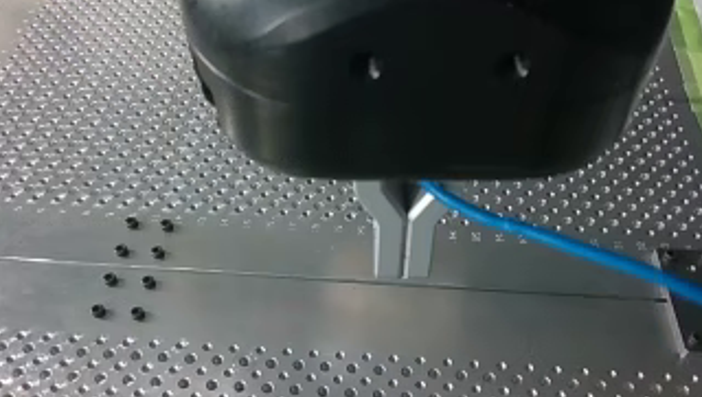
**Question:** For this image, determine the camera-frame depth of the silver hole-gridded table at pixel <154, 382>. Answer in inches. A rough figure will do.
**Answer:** 19

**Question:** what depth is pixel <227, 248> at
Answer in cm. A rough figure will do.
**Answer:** 56

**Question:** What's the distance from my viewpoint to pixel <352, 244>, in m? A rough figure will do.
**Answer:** 0.56

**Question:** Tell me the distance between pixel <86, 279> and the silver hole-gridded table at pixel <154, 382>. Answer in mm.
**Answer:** 114

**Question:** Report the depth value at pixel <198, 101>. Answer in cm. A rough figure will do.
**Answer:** 69

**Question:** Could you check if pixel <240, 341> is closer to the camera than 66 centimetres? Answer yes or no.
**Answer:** Yes

